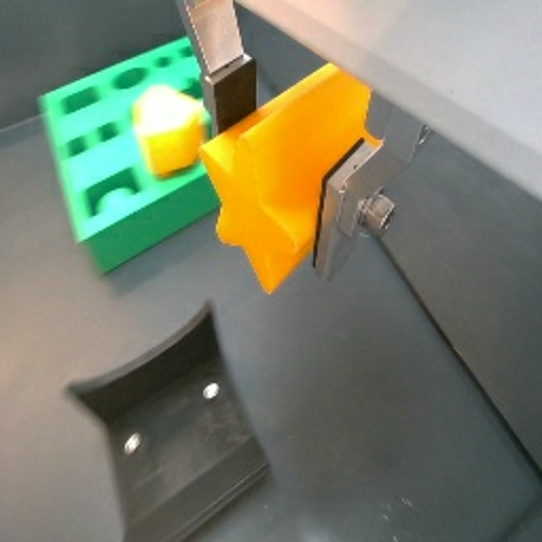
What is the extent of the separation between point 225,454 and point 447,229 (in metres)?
0.273

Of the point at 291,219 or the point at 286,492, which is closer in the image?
the point at 291,219

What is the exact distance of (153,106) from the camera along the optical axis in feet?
1.154

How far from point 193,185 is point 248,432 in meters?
0.212

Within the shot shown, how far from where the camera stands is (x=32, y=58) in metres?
0.481

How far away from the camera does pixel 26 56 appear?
47.7cm

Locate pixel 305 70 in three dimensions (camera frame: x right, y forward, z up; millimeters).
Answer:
(60, 478, 218)

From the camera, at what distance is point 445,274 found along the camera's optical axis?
0.335m

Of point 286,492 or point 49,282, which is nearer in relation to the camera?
point 286,492

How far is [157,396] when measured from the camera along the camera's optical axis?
12.20 inches

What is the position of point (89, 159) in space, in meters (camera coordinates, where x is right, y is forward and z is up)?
(-0.209, 0.392, 0.100)

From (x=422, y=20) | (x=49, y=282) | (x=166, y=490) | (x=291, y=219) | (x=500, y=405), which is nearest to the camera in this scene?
(x=422, y=20)

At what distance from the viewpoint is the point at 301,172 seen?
0.127 meters

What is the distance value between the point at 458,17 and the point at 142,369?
10.82 inches

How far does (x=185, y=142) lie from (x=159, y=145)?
2.6 cm

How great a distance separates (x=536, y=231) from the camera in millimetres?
286

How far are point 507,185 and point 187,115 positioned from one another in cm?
31.5

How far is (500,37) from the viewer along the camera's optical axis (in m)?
0.054

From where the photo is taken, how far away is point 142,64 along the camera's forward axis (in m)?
0.479

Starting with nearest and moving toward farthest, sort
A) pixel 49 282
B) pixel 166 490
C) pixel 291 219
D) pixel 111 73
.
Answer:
pixel 291 219 → pixel 166 490 → pixel 49 282 → pixel 111 73

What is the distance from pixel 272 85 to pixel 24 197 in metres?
0.375

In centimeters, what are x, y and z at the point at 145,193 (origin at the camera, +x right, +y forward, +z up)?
(-13.3, 36.6, 6.5)

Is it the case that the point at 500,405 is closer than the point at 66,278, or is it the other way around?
the point at 500,405
